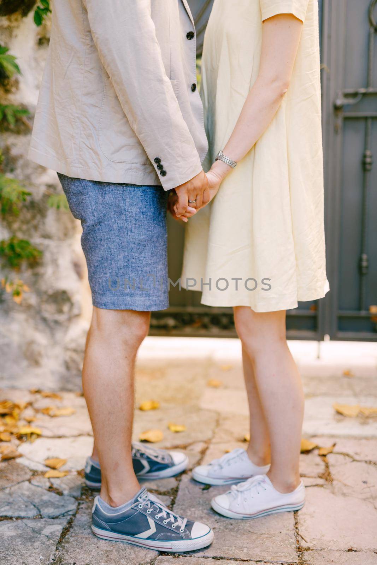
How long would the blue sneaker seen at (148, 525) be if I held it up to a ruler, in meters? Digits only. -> 0.28
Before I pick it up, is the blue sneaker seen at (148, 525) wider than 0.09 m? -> yes
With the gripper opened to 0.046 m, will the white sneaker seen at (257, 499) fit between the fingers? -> no
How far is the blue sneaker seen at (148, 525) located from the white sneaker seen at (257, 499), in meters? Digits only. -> 0.28
